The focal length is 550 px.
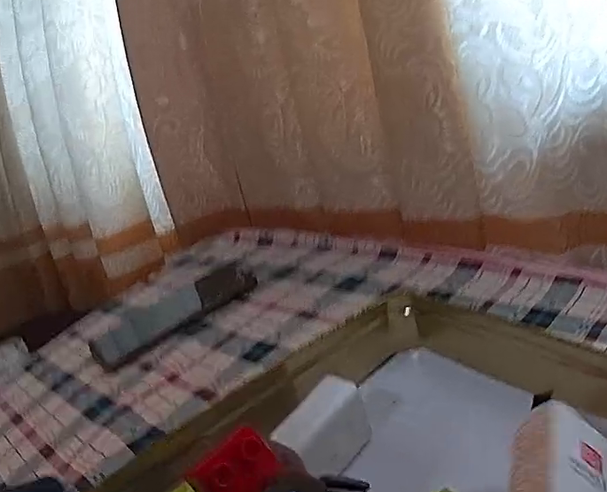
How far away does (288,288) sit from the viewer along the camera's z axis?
1.574 ft

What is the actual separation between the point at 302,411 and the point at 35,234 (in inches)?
42.34

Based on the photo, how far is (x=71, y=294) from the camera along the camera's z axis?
1090 mm

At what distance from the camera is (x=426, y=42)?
1.300ft

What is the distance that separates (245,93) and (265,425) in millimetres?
398

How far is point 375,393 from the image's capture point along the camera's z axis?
0.293m

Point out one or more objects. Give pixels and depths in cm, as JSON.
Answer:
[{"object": "white rectangular box", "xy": [328, 423], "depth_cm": 23.5}]

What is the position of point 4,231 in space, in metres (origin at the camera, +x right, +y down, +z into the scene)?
(-0.724, -0.069, 1.167)

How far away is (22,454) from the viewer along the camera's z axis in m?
0.355

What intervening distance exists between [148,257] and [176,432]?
0.596 metres

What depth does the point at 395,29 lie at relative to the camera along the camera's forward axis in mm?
409

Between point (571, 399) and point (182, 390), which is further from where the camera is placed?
point (182, 390)

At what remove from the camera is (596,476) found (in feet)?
0.521

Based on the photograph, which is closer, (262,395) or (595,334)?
(262,395)

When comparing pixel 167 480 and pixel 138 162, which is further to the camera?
pixel 138 162

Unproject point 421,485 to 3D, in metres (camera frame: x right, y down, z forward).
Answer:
(0.050, 0.108, 0.225)

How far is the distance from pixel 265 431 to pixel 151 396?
137 mm

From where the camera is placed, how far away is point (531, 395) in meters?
0.252
